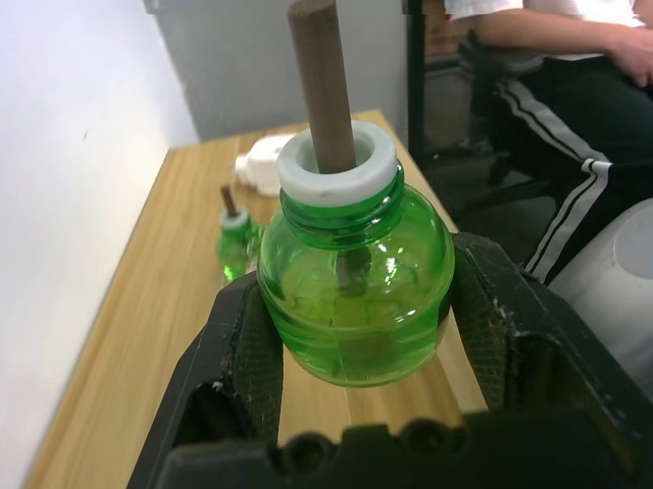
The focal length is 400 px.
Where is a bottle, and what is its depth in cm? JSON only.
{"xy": [354, 272], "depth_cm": 7.6}
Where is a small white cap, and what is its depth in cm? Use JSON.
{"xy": [313, 188], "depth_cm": 6.8}
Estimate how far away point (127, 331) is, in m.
0.31
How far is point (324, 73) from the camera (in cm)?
6.3
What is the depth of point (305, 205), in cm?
7.1
